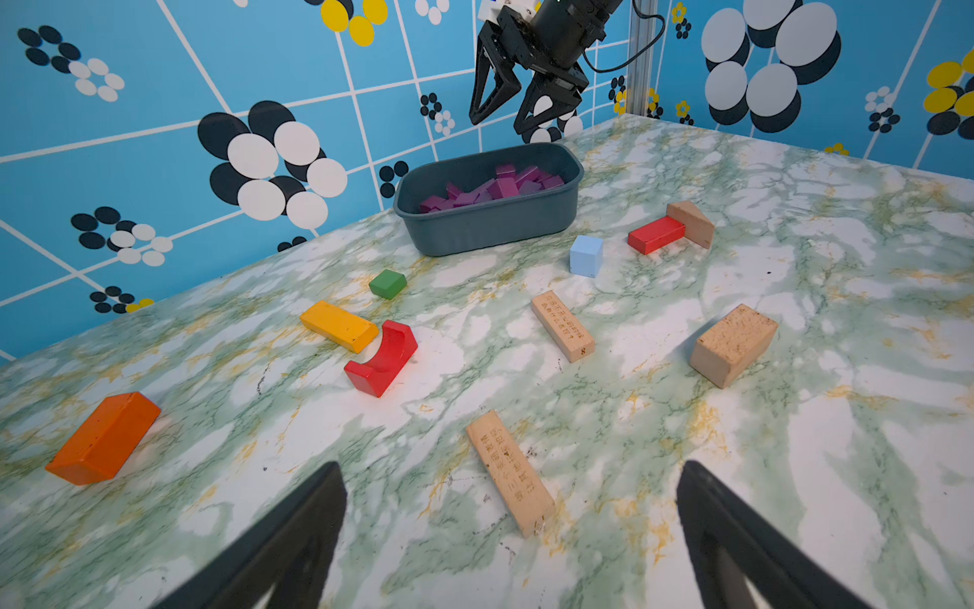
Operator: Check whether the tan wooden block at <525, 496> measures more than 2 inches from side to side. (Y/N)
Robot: N.
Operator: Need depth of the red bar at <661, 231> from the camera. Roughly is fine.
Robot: 16 inches.
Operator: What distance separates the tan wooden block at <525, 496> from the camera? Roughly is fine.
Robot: 8 inches.
